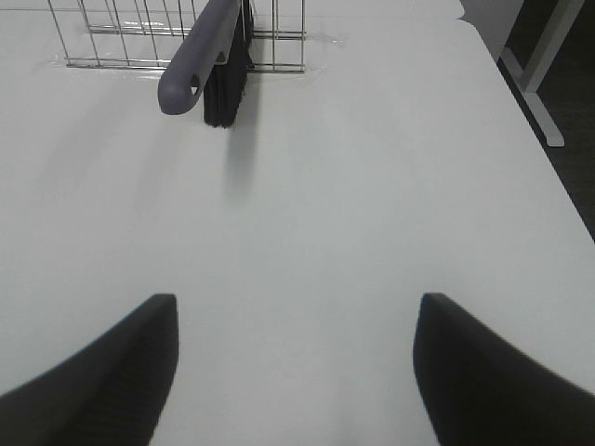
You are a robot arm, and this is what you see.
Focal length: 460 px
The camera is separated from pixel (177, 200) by 453 mm.
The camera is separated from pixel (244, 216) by 444 mm.
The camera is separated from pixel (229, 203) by 453 mm.
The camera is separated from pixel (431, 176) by 488 mm.
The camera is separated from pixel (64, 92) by 555 mm.
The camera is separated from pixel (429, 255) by 421 mm.
